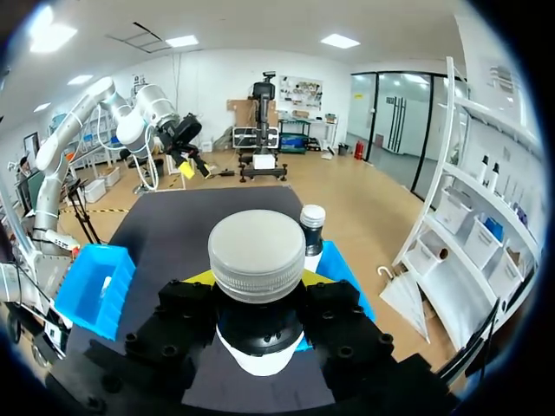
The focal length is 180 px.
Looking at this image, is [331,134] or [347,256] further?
[331,134]

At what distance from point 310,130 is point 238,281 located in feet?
16.01

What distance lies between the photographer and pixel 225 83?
11.532 ft

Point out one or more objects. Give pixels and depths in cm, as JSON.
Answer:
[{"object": "cap", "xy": [257, 253], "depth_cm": 7.5}]

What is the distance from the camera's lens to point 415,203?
2.36 meters

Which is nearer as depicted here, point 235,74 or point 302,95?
point 235,74

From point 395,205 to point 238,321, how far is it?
2904 mm

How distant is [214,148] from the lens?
397.8 cm

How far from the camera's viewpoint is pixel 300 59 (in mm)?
3430

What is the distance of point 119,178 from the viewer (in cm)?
251.8

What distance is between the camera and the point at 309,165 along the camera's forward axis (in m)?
3.35

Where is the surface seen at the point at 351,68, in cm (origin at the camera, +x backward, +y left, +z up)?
(-362.4, -229.7, 367.3)

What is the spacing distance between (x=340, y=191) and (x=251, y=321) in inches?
105.58

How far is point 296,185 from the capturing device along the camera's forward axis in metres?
2.65

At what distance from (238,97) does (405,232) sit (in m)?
4.19

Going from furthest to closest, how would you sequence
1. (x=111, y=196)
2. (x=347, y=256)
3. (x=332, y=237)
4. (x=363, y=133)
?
(x=363, y=133)
(x=111, y=196)
(x=332, y=237)
(x=347, y=256)

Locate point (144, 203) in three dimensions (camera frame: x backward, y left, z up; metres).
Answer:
(-0.630, 0.503, -0.001)

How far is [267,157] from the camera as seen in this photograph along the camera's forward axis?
100.69 inches
